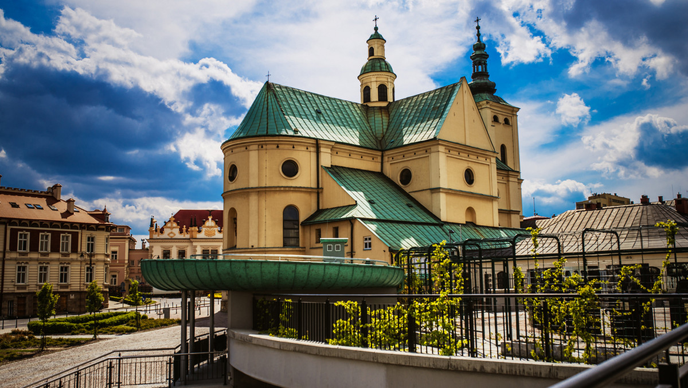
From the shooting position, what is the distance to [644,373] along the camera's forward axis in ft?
29.9

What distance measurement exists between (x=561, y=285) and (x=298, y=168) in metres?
28.8

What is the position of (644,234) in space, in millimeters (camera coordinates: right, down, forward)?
(13535, 1819, 24484)

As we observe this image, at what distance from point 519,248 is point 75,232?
43.3m

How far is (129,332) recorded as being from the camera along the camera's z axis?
37594 mm

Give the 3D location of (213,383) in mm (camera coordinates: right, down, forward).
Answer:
(-4758, 6891, 19844)

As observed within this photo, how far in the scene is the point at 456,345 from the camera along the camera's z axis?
12250 mm

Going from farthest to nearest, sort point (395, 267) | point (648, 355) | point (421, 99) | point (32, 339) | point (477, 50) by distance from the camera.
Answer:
1. point (477, 50)
2. point (421, 99)
3. point (32, 339)
4. point (395, 267)
5. point (648, 355)

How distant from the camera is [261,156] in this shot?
131 feet

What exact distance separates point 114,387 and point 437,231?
2311 cm

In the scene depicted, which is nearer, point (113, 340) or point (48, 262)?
point (113, 340)

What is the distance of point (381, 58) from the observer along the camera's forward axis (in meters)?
51.6

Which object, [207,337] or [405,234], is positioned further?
[405,234]

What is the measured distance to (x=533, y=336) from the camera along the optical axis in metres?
11.0

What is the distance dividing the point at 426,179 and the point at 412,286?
20.5m

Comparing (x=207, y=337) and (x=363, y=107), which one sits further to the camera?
(x=363, y=107)

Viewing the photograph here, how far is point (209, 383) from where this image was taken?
65.3ft

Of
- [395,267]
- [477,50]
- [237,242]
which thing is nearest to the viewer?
[395,267]

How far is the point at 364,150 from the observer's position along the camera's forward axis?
146 feet

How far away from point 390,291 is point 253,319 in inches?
255

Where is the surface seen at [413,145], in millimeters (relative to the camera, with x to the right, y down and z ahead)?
(5501, -3857, 43312)

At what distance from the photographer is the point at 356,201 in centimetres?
3697

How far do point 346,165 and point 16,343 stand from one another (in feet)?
82.8
